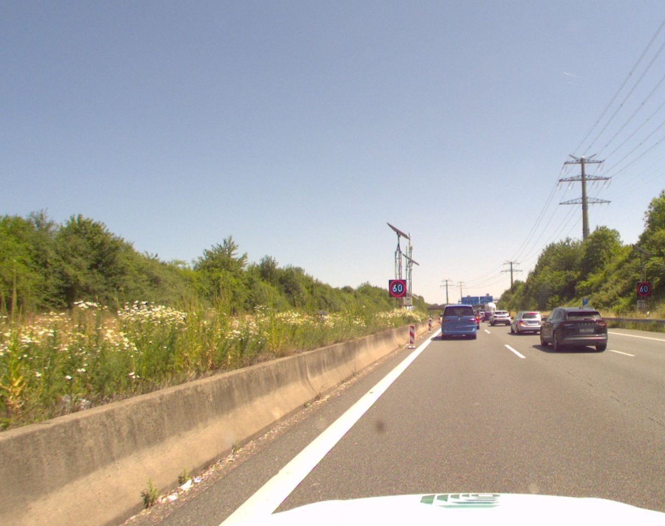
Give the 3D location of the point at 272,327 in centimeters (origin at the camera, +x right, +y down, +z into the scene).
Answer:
(-105, 129, 1030)

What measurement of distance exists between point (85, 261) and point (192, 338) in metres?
40.5

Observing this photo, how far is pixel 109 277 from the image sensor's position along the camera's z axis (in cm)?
4585

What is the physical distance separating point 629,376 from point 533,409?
448 centimetres

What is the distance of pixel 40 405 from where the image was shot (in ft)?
14.5

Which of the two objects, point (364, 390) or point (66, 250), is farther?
point (66, 250)

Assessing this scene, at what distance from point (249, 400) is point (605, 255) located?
75474 millimetres

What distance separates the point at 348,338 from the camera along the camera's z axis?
40.9 feet

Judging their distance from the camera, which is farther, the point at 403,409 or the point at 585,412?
the point at 403,409

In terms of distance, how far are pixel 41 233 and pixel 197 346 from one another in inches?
1469

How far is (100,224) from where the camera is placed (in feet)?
151

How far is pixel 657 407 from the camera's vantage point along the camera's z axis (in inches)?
247

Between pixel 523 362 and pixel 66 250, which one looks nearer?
pixel 523 362

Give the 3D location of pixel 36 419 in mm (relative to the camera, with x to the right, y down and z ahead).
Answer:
(-2041, 1135, 4105)

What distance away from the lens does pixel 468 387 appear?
931cm

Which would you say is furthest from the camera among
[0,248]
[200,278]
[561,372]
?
[200,278]

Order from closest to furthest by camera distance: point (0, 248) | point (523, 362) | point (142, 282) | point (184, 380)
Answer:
point (184, 380) < point (523, 362) < point (0, 248) < point (142, 282)

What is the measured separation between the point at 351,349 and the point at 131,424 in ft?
27.1

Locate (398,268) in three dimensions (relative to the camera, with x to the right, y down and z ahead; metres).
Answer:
(4.61, 0.37, 32.37)

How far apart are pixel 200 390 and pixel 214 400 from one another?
278mm

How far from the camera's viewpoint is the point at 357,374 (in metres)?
12.1

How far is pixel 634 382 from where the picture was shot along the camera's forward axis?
863cm

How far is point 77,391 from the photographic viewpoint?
459cm
